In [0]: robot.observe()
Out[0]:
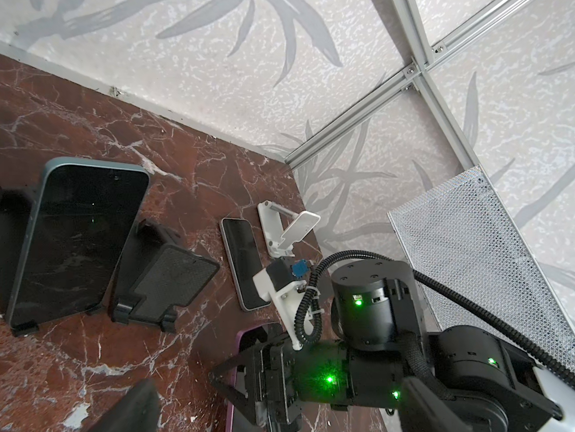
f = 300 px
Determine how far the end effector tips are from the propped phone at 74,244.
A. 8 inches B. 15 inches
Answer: A
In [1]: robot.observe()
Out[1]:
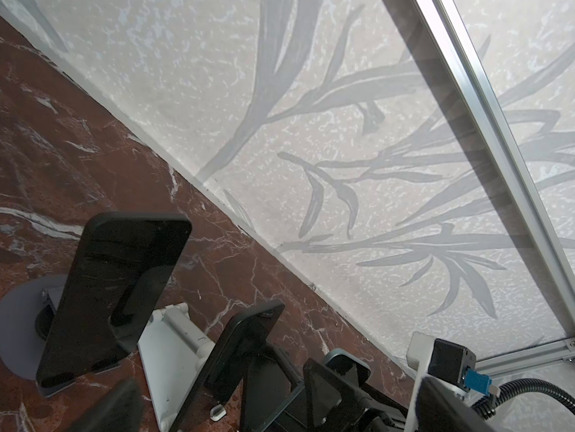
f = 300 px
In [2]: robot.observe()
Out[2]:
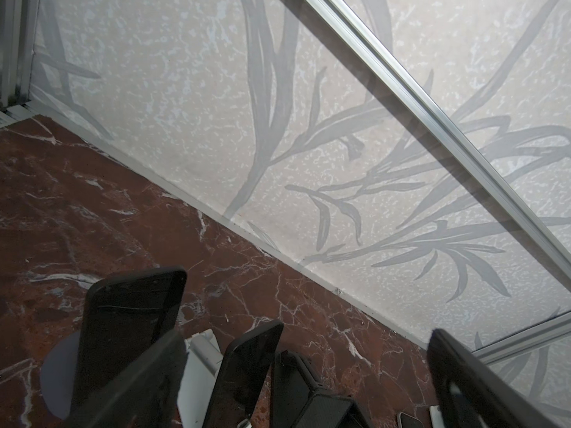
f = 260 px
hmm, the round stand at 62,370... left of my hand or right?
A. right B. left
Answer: B
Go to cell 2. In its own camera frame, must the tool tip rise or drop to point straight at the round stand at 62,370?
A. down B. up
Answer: A
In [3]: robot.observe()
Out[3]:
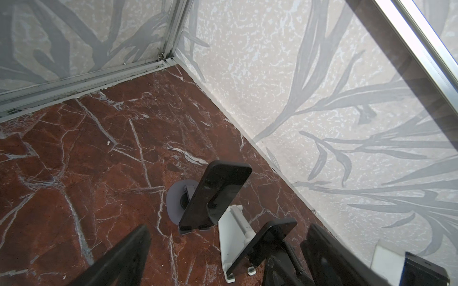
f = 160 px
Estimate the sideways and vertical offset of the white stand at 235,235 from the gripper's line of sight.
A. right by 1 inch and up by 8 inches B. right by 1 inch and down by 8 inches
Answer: B
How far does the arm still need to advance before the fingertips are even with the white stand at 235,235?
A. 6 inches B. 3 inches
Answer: A
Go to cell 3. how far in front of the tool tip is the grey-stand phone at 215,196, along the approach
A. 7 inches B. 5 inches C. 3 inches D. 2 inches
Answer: B
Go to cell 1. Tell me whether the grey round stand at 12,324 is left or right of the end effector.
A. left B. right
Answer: A
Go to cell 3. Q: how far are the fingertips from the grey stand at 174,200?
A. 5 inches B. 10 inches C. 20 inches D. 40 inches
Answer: B
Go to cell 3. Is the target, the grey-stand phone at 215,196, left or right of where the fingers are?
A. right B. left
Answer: B
